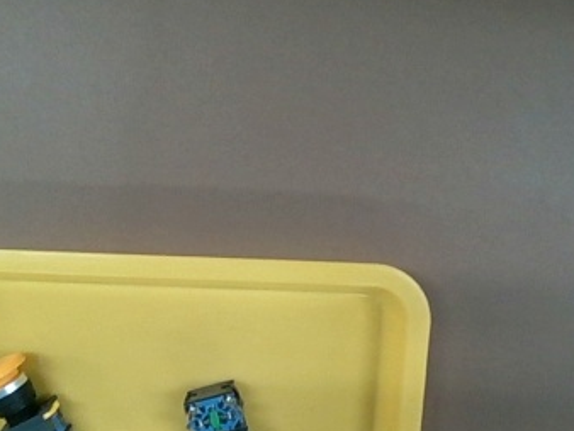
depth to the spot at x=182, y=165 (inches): 16.6
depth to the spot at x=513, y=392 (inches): 17.6
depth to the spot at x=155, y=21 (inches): 16.3
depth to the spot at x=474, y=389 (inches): 17.5
